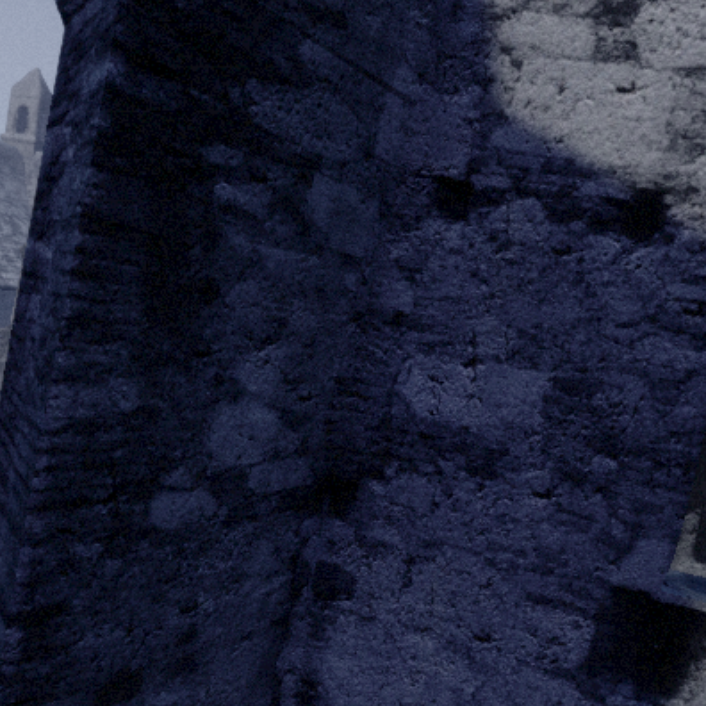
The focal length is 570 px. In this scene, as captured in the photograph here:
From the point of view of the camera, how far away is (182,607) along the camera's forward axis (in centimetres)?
224

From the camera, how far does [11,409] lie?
78.0 inches

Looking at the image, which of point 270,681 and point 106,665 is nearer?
point 106,665

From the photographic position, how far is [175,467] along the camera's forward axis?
210 cm

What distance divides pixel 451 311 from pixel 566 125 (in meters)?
0.93

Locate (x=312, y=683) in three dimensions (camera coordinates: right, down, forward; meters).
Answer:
(-0.21, 1.61, 2.82)

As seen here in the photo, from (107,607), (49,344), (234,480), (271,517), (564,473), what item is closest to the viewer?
(49,344)

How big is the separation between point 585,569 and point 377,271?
161cm

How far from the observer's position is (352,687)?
2806 millimetres

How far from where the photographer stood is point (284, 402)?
2460mm

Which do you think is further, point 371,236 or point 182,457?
point 371,236

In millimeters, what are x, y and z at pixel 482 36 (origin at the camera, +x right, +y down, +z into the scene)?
(557, -1415, 2626)

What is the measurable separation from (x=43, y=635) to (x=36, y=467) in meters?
0.60

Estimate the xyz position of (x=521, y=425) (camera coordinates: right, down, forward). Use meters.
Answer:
(0.73, 0.32, 2.70)

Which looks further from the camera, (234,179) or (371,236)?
(371,236)

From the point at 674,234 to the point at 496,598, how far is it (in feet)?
5.79

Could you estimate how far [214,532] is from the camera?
7.54ft

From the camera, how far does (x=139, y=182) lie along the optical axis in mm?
1809

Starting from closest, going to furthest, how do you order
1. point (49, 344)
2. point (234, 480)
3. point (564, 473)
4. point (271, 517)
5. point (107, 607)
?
point (49, 344) → point (107, 607) → point (234, 480) → point (271, 517) → point (564, 473)

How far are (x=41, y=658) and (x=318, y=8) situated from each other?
2.57 meters

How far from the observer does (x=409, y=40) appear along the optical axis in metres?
2.55

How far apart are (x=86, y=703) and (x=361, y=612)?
50.2 inches

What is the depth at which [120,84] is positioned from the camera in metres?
1.71
